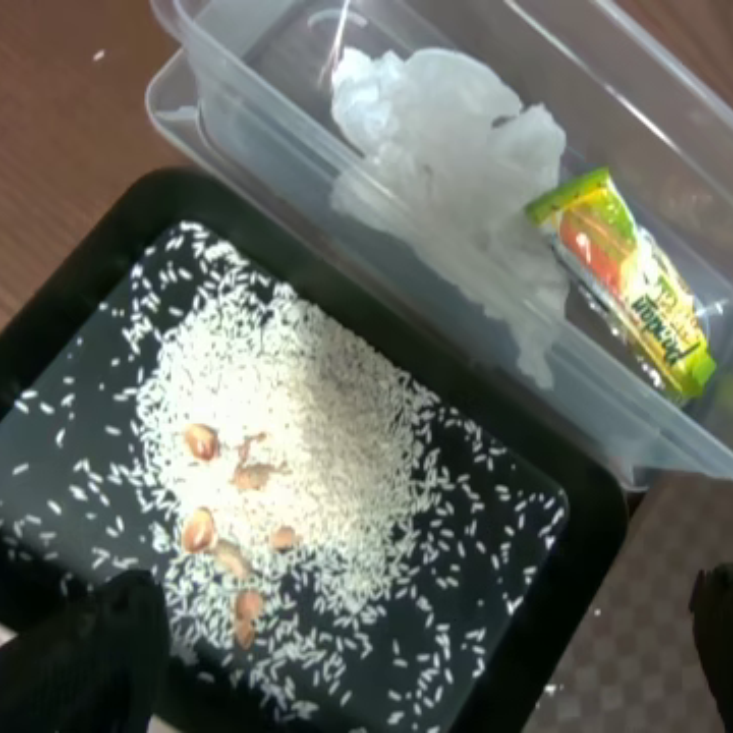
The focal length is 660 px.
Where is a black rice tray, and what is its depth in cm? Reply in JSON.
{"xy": [184, 436], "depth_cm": 30.0}
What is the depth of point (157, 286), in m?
0.306
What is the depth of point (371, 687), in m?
0.309
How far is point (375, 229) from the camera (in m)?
0.286
